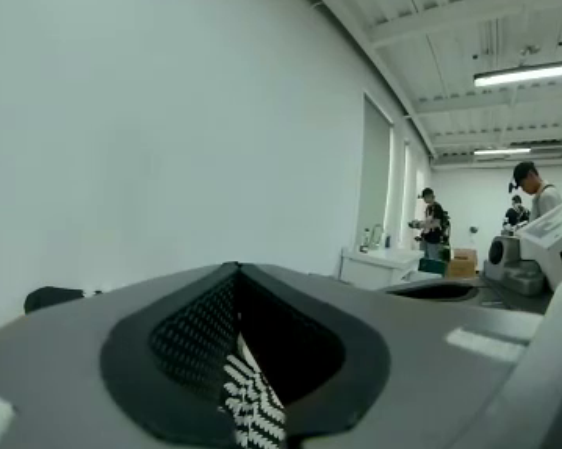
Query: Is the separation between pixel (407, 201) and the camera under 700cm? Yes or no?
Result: Yes.
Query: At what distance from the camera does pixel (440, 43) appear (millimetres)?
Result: 1766
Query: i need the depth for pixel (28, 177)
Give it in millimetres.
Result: 472
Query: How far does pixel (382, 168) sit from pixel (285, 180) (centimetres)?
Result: 211.1
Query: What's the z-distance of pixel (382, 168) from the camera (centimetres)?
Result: 296.5
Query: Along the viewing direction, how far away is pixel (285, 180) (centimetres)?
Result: 136.0
